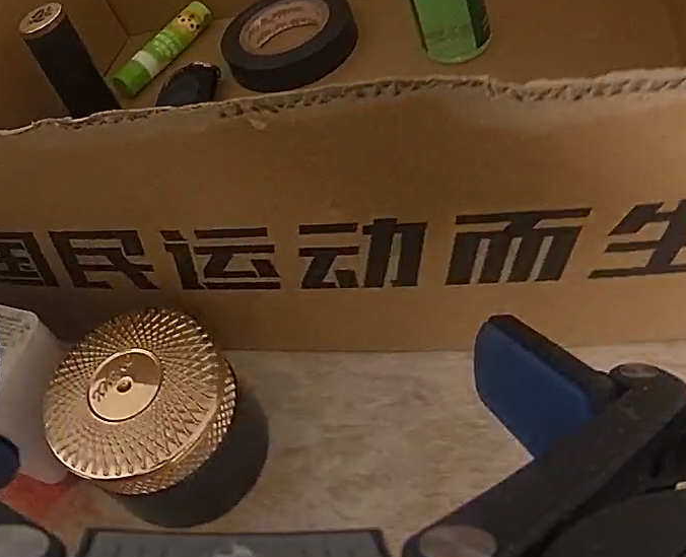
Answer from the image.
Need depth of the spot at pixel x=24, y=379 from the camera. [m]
About 0.227 m.
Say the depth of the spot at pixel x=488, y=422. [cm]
Its depth is about 22.5 cm.
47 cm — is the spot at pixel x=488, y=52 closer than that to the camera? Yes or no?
Yes
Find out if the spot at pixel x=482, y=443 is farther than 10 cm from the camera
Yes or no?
Yes
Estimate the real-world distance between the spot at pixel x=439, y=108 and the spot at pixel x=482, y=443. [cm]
About 11.1 cm apart.
